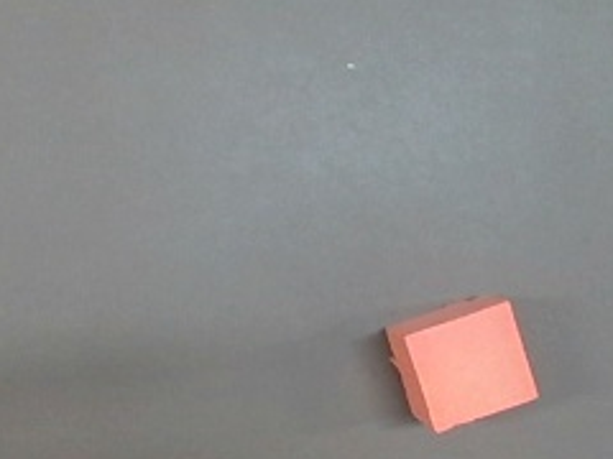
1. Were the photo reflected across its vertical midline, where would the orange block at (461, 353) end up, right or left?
left
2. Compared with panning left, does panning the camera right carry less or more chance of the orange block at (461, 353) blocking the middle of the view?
more
